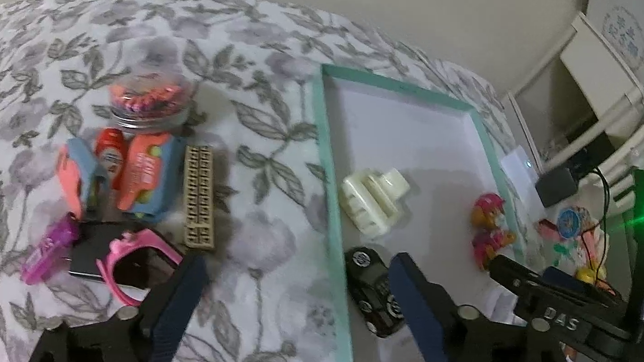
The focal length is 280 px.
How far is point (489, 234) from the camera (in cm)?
22.6
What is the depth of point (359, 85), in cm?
28.5
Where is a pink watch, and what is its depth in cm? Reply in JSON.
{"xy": [133, 261], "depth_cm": 14.6}
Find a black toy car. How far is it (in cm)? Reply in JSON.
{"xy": [372, 291], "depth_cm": 17.4}
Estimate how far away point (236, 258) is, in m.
0.188
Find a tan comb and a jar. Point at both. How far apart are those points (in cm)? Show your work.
Tan comb: pixel (200, 202), depth ~ 18.5 cm
Jar: pixel (149, 101), depth ~ 17.5 cm
Difference across the image ~ 8.1 cm
Depth difference = 18.5 - 17.5 = 1.0 cm
Straight-line distance = sqrt(difference across the image**2 + depth difference**2) = sqrt(8.1**2 + 1.0**2) = 8.2 cm
